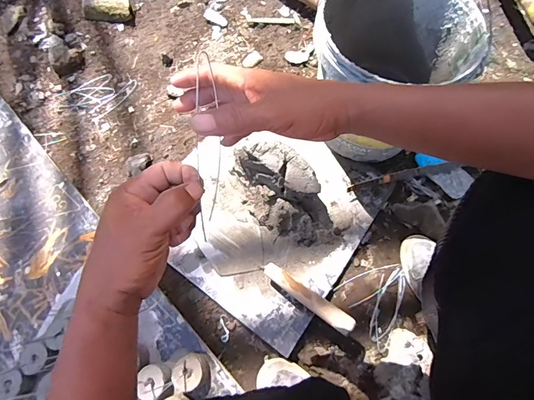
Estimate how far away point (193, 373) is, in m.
0.629
